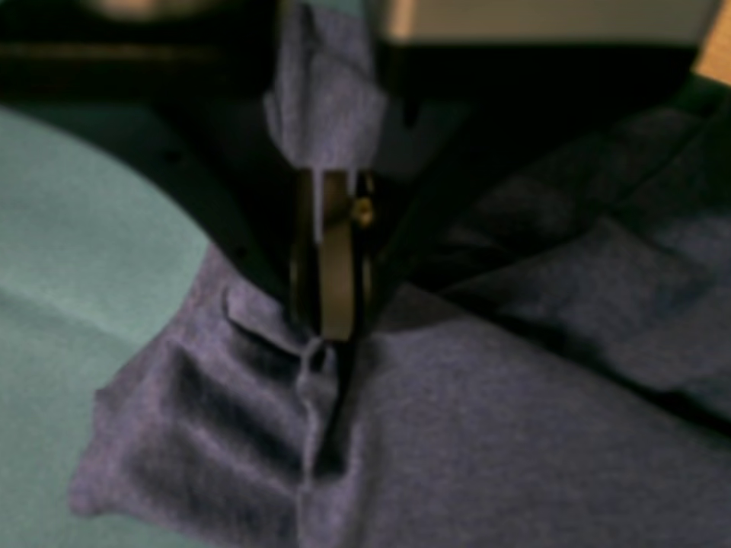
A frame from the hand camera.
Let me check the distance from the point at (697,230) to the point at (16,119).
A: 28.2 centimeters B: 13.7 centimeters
A

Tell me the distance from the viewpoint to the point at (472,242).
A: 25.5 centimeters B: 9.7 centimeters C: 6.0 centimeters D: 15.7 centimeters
D

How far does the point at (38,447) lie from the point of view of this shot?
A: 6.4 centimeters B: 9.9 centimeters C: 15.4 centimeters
C

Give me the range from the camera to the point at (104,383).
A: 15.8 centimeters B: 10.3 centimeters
A

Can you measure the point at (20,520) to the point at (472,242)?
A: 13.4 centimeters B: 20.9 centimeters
B

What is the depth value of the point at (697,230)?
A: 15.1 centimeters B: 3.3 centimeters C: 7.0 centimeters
A

